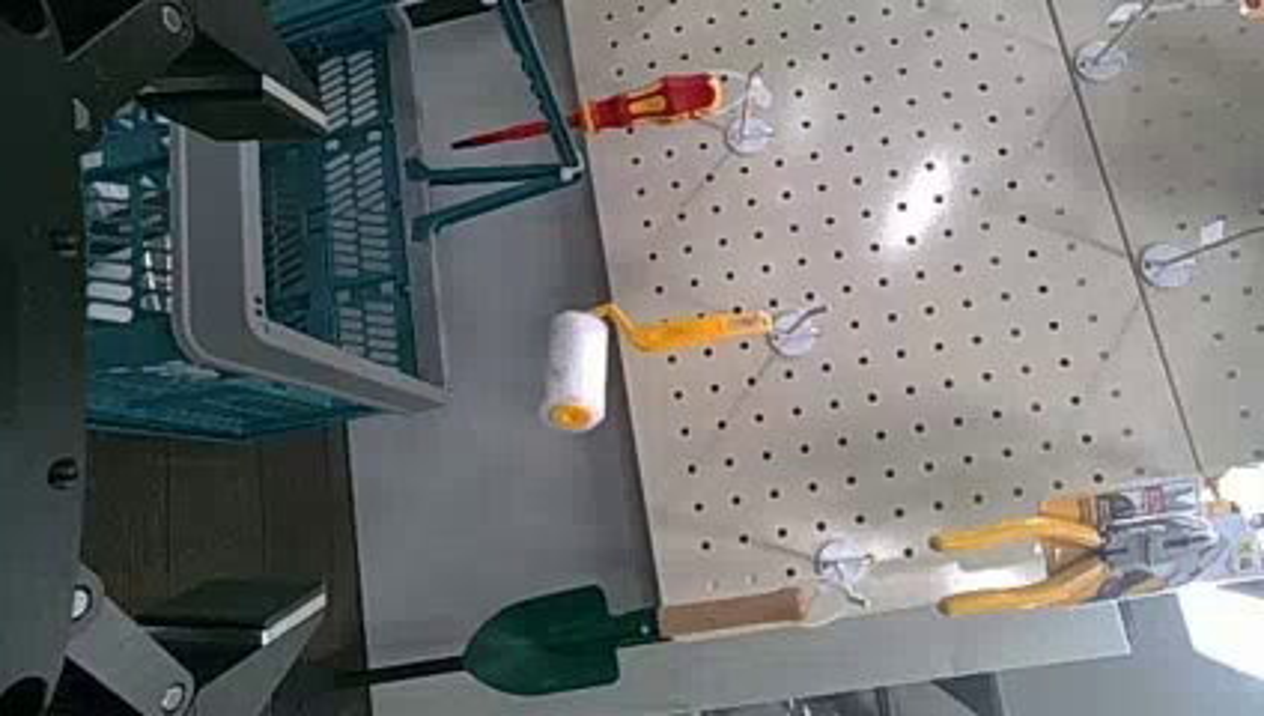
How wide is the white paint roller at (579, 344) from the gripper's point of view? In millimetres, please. 38 mm or so.
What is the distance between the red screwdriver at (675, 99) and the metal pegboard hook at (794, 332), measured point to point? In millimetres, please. Close to 194 mm.
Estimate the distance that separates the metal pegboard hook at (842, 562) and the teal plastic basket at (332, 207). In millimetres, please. Estimated: 449 mm.
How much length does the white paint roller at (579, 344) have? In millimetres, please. 80 mm or so.
